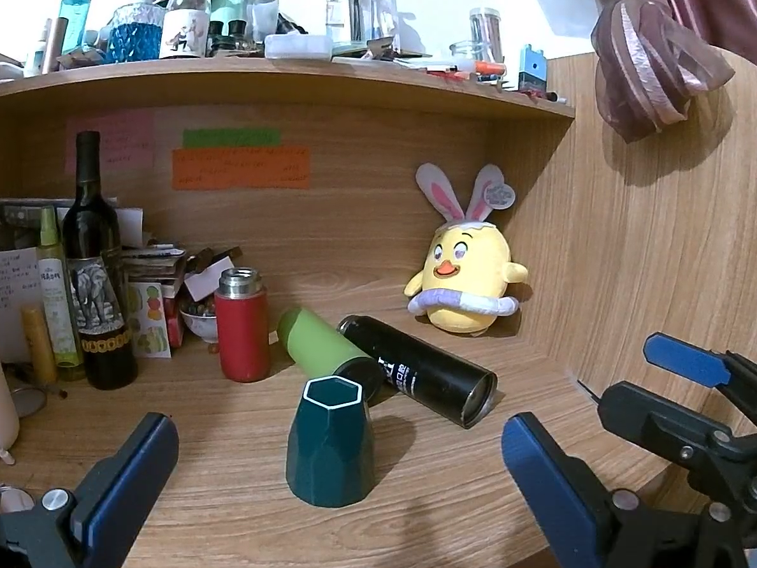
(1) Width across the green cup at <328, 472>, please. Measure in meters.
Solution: 0.064
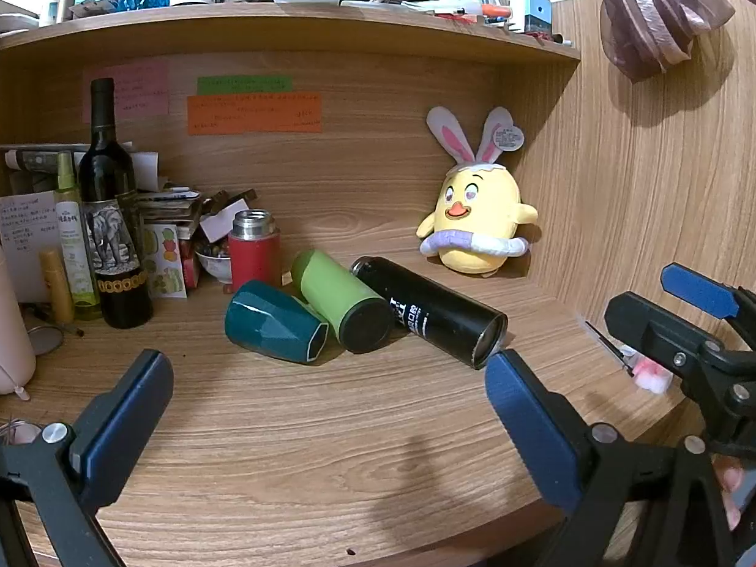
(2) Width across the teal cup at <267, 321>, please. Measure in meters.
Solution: 0.064
